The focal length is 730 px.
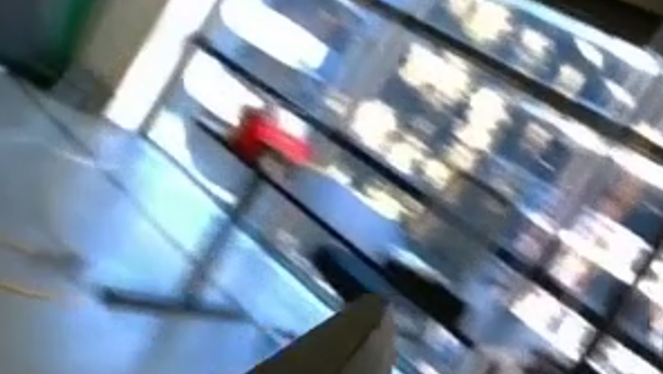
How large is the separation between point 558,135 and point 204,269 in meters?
1.888

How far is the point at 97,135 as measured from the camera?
15.929ft

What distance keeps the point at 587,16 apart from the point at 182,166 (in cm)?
279.5

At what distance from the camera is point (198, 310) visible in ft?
11.022

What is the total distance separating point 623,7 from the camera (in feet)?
11.722

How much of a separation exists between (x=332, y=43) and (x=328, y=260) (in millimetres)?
2040

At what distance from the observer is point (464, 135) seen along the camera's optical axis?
157.17 inches

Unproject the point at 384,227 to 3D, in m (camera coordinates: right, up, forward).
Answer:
(0.210, -0.155, 2.795)

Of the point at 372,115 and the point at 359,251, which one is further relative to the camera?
the point at 372,115

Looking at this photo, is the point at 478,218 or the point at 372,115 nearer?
the point at 478,218

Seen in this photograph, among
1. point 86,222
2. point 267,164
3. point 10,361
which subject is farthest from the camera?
point 86,222

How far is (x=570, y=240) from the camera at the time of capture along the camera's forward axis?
3.523 metres

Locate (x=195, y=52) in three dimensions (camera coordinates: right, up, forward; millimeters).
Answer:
(-901, 924, 5249)

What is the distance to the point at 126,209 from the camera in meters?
4.011

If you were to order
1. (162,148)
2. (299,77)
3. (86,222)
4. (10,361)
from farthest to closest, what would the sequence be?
(162,148) → (299,77) → (86,222) → (10,361)

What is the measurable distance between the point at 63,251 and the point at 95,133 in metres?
1.875

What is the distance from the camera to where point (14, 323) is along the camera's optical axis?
98.51 inches

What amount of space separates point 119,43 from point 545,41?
115.12 inches

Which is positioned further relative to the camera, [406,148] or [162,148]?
[162,148]

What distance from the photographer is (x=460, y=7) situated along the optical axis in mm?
4158

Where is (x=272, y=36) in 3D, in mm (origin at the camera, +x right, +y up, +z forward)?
(-367, 990, 4952)

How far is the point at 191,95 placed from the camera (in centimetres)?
516.0

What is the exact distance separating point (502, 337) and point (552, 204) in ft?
4.732
